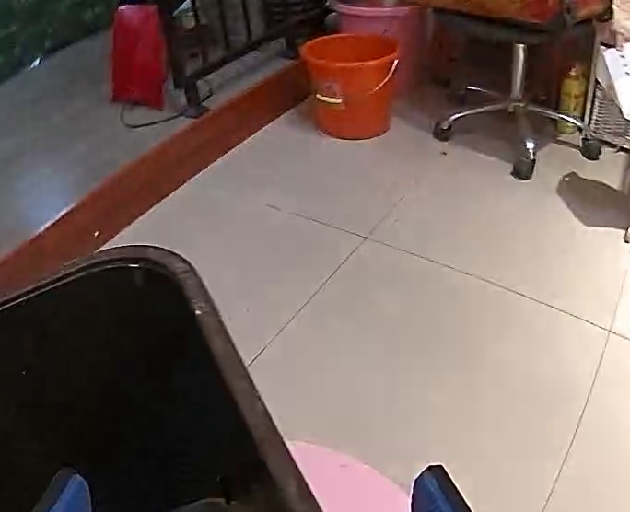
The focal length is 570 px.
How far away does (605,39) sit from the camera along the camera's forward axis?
55.12 inches

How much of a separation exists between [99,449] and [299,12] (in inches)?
73.06

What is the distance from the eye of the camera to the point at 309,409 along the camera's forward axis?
0.958 metres

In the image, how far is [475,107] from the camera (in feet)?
5.529

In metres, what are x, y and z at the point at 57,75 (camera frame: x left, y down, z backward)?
(1.056, -0.801, -2.144)

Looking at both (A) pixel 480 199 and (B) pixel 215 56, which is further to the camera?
(B) pixel 215 56

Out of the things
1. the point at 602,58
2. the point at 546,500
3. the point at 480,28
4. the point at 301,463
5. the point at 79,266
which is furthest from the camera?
the point at 480,28

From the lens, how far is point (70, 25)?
2.427m

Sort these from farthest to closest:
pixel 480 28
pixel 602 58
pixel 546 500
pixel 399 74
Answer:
pixel 399 74, pixel 480 28, pixel 602 58, pixel 546 500

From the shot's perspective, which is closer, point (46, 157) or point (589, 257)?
point (589, 257)

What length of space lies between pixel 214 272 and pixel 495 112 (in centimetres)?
111.1

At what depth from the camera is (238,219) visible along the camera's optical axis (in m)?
1.408

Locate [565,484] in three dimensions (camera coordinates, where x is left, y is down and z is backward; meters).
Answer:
(-0.417, 0.353, -0.802)

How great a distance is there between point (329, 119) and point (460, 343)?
87.9 centimetres

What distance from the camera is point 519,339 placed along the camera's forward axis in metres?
1.047

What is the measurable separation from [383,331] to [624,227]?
2.392ft

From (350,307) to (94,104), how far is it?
1.214 m

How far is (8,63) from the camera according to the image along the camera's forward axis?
2.224 meters

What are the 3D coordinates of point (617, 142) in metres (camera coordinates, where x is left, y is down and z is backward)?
(-0.936, -0.377, -1.559)

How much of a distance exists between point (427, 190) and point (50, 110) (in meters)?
1.323

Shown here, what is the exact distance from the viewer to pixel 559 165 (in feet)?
5.025

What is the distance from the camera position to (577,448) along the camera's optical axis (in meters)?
0.850

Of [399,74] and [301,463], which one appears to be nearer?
[301,463]
